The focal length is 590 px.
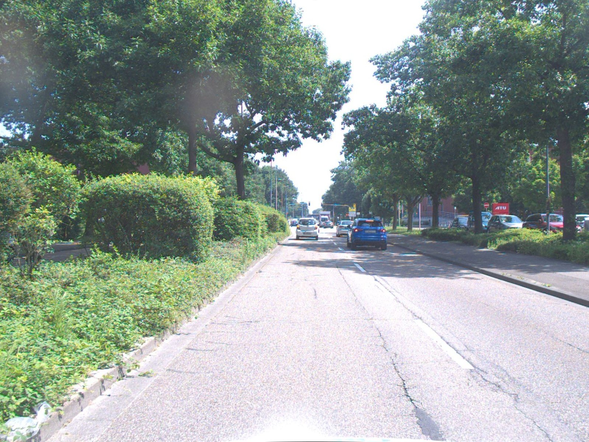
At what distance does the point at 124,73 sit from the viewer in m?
20.0

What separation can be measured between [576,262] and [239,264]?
34.3ft

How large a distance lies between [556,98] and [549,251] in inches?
202

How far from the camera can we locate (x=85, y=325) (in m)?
6.49

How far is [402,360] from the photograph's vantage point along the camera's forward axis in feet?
21.7

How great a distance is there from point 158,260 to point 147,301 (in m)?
4.51

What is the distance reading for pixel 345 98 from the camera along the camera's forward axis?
33.8 metres

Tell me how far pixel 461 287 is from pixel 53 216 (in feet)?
29.7

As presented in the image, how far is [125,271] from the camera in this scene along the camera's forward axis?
10.1 meters

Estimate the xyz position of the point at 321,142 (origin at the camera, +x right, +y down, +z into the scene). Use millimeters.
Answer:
(1653, -4515, 35855)

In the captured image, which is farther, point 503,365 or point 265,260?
point 265,260

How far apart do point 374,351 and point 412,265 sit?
549 inches

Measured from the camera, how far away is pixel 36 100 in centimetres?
4141

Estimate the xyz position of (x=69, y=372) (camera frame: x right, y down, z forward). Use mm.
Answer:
(-1792, 1151, 4803)

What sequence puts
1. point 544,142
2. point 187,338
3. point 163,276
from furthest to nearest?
1. point 544,142
2. point 163,276
3. point 187,338

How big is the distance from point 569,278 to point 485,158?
19.7 meters

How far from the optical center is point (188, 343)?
286 inches

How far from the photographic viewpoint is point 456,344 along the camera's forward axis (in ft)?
24.2

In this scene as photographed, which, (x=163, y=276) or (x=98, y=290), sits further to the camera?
(x=163, y=276)

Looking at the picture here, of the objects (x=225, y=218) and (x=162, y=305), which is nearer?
(x=162, y=305)

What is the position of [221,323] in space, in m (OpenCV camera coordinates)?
(-1.07, 1.43, 8.74)

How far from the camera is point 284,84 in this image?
2263 centimetres

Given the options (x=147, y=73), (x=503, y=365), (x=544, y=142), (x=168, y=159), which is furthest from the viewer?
(x=168, y=159)
